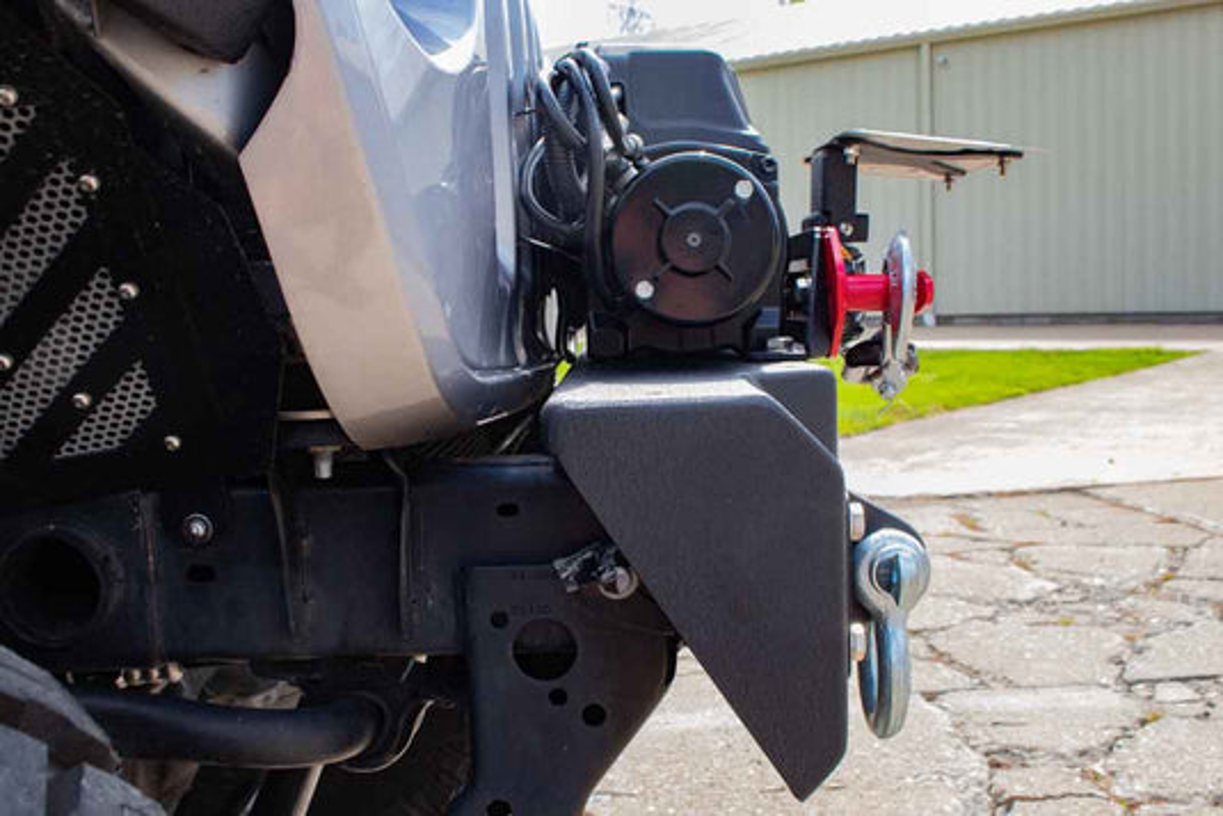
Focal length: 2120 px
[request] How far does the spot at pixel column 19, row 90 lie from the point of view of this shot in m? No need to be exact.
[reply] 1.2 metres.
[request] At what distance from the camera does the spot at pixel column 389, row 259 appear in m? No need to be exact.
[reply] 1.3 metres.
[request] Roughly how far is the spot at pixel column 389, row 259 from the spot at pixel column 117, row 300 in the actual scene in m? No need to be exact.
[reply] 0.2 metres.
